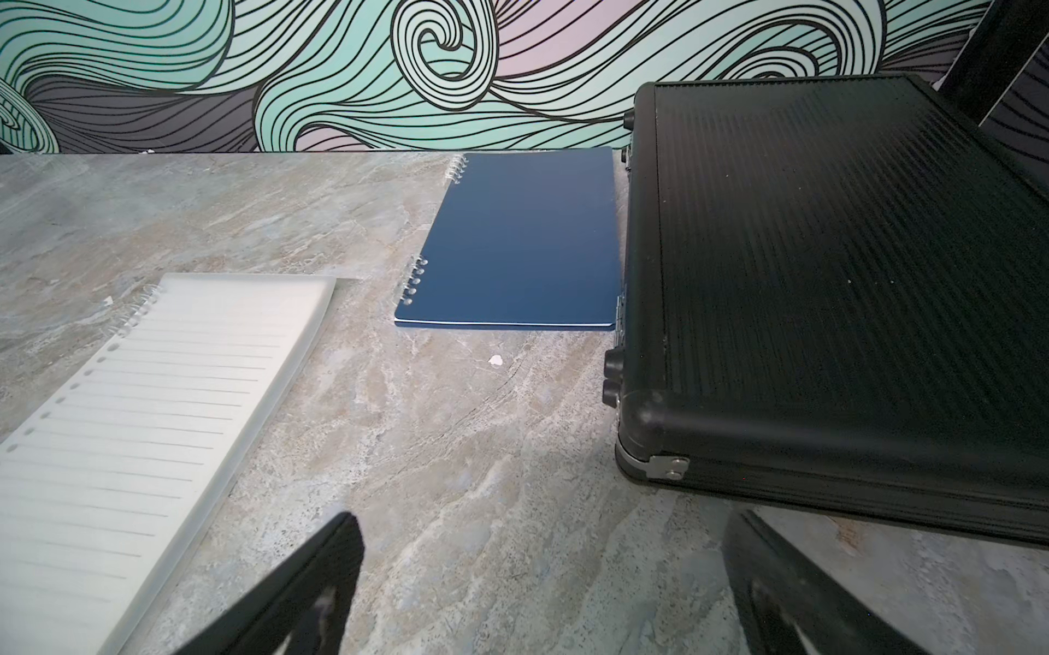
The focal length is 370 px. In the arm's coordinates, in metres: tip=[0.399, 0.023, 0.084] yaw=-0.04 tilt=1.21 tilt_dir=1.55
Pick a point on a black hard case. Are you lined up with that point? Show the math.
Black hard case: at (840, 285)
Where the gripper would land if it went straight down: (542, 594)
Offset right in the image: about 0.134 m
Offset up in the image: about 0.096 m
Image right, in the arm's axes = (cos(yaw), sin(yaw)) = (cos(-0.04), sin(-0.04)) = (0.999, -0.040)
Image up, in the arm's axes = (-sin(yaw), cos(yaw)) = (0.040, 0.999)
Move = offset right * image right + offset up * image up = 0.134 * (0.999, -0.040) + 0.096 * (0.040, 0.999) = (0.138, 0.091) m
Target = tip + move = (0.399, 0.023) + (0.138, 0.091) = (0.537, 0.114) m
Length of the move = sqrt(0.138^2 + 0.091^2) = 0.165 m
Lined up (within 0.02 m)? 0.165 >= 0.02, so no
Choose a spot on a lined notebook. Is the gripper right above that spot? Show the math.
Lined notebook: at (143, 424)
Where the gripper would land if it went straight down: (542, 594)
Offset right in the image: about -0.230 m
Offset up in the image: about 0.074 m
Image right, in the arm's axes = (cos(yaw), sin(yaw)) = (cos(-0.04), sin(-0.04)) = (0.999, -0.040)
Image up, in the arm's axes = (-sin(yaw), cos(yaw)) = (0.040, 0.999)
Move = offset right * image right + offset up * image up = -0.230 * (0.999, -0.040) + 0.074 * (0.040, 0.999) = (-0.227, 0.083) m
Target = tip + move = (0.399, 0.023) + (-0.227, 0.083) = (0.172, 0.106) m
Length of the move = sqrt((-0.227)^2 + 0.083^2) = 0.242 m
Lined up (within 0.02 m)? 0.242 >= 0.02, so no
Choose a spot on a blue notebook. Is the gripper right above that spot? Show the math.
Blue notebook: at (523, 244)
Where the gripper would land if it went straight down: (542, 594)
Offset right in the image: about -0.014 m
Offset up in the image: about 0.216 m
Image right, in the arm's axes = (cos(yaw), sin(yaw)) = (cos(-0.04), sin(-0.04)) = (0.999, -0.040)
Image up, in the arm's axes = (-sin(yaw), cos(yaw)) = (0.040, 0.999)
Move = offset right * image right + offset up * image up = -0.014 * (0.999, -0.040) + 0.216 * (0.040, 0.999) = (-0.005, 0.216) m
Target = tip + move = (0.399, 0.023) + (-0.005, 0.216) = (0.394, 0.239) m
Length of the move = sqrt((-0.005)^2 + 0.216^2) = 0.216 m
Lined up (within 0.02 m)? 0.216 >= 0.02, so no
